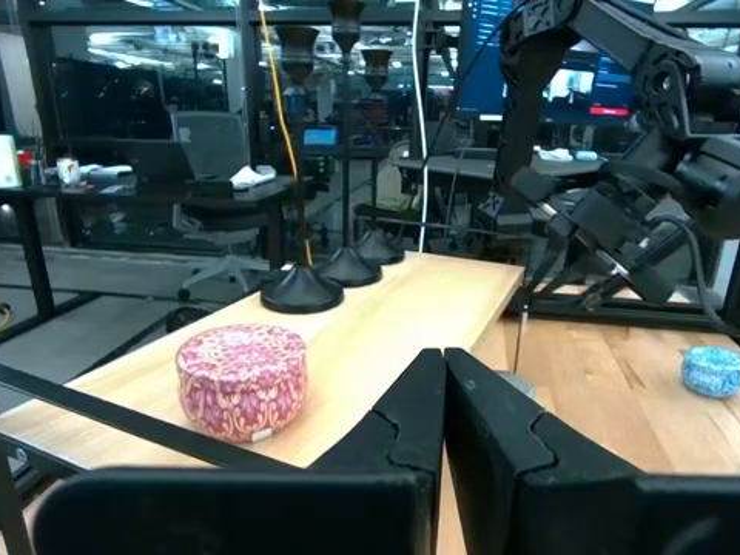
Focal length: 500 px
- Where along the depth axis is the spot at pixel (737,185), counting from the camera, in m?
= 0.399
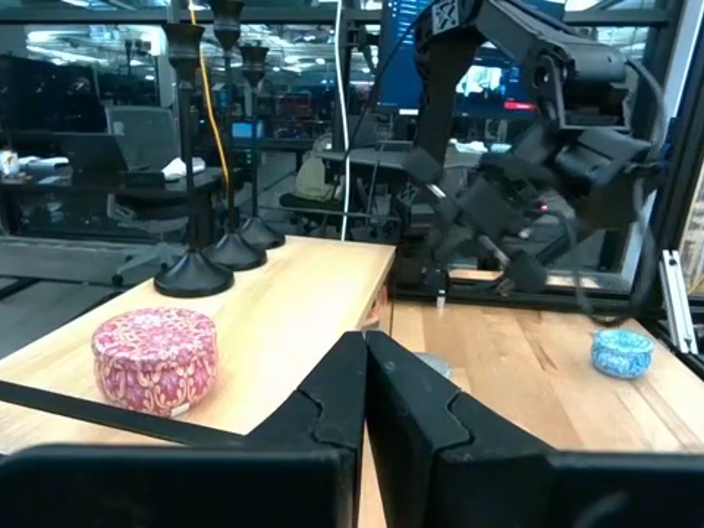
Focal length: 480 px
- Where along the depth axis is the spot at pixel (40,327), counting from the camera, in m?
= 2.250
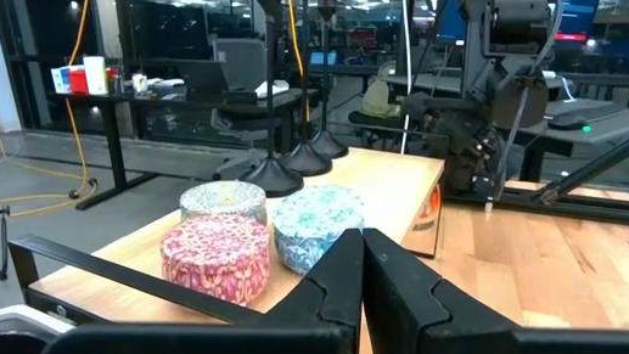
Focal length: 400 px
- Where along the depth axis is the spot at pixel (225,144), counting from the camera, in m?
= 3.750
